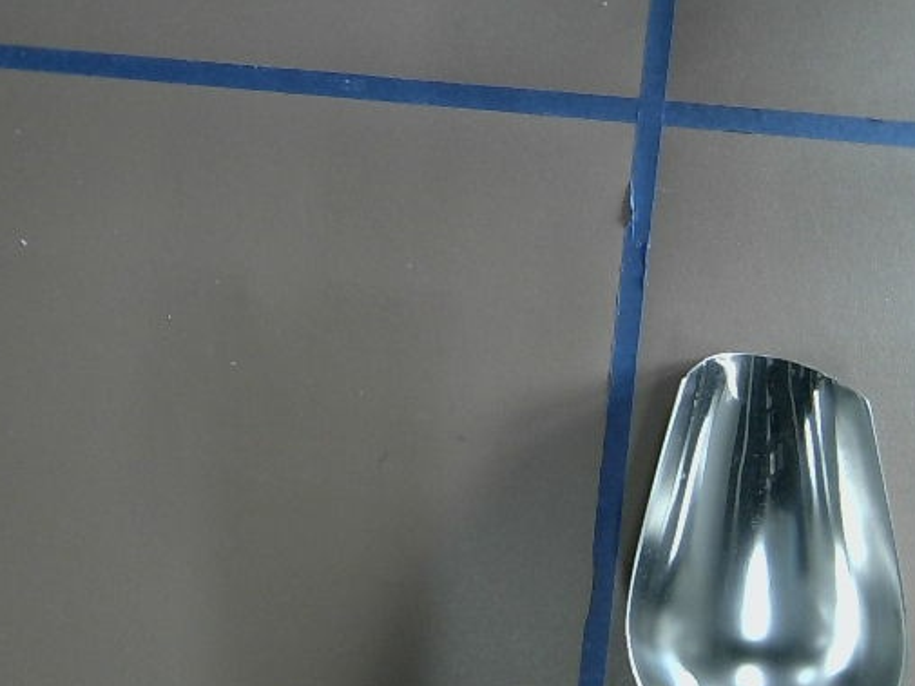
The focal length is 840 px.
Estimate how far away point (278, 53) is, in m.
0.342
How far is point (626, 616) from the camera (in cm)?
33.5
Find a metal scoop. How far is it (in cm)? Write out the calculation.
Pixel: (765, 574)
Edges: (635, 558), (895, 558)
Span in pixels = 895 - 635 = 260 px
Real span ≈ 9.6 cm
Distance from the camera = focal length × real span / span in pixels = 840 × 9.6 / 260 = 31.0 cm
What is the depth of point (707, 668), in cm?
31.1
